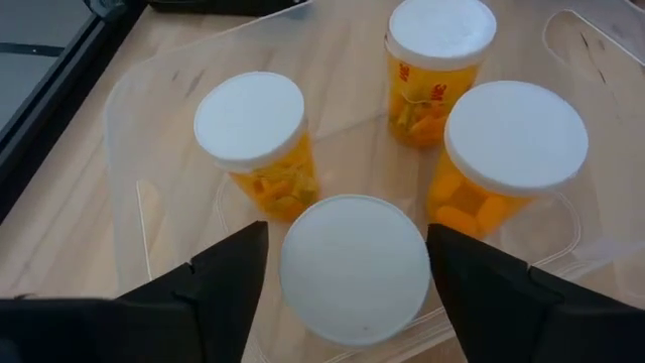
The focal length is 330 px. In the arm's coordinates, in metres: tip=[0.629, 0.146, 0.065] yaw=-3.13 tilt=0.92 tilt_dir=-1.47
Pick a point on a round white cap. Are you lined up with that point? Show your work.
Round white cap: pixel (249, 115)
Spot straight below the gripper: (354, 241)
Gap right in the picture ≈ -0.036 m
Gap up in the picture ≈ 0.045 m
Picture right, in the arm's axes = (cos(yaw), sin(yaw)) = (cos(-3.13), sin(-3.13)) = (-1.000, -0.012)
Picture up, in the arm's axes = (-sin(yaw), cos(yaw)) = (0.012, -1.000)
Move = gap right · picture right + gap up · picture up = -0.036 · (-1.000, -0.012) + 0.045 · (0.012, -1.000) = (0.037, -0.045) m
New position = tip + move = (0.629, 0.146) + (0.037, -0.045) = (0.666, 0.101) m
Length of the move = √(0.037² + (-0.045)²) = 0.058 m
Lined up (within 0.02 m)? 0.058 ≥ 0.02, so no
